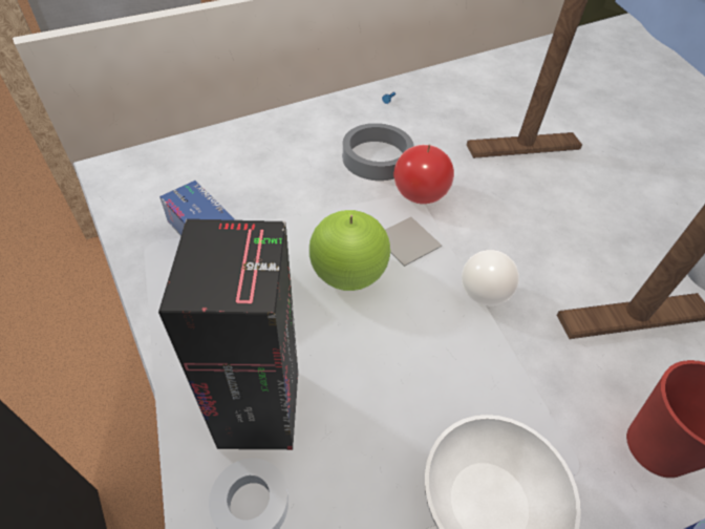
Camera-to-cup seen at (x=704, y=413) range?
1: 32.8 inches
2: 16.5 inches
2: 16.5 inches

Estimate the camera's range to the box seen at (x=236, y=330).
1: 17.6 inches
2: 11.2 inches
3: 7.2 inches
2: 11.2 inches

depth from camera for the spot at pixel (x=5, y=100)
1: 157.8 inches
2: 93.8 inches
2: 93.8 inches

Pick the farther one: the spot at pixel (x=569, y=312) or the spot at pixel (x=87, y=521).
1: the spot at pixel (x=569, y=312)
2: the spot at pixel (x=87, y=521)
2: the spot at pixel (x=87, y=521)

Which is nearer to us in this shot, the spot at pixel (x=82, y=430) or the spot at pixel (x=212, y=270)?
1: the spot at pixel (x=82, y=430)
2: the spot at pixel (x=212, y=270)
2: the spot at pixel (x=212, y=270)

Which is nearest the camera out of the spot at pixel (x=33, y=7) and the spot at pixel (x=687, y=248)?
1: the spot at pixel (x=33, y=7)
2: the spot at pixel (x=687, y=248)
2: the spot at pixel (x=687, y=248)

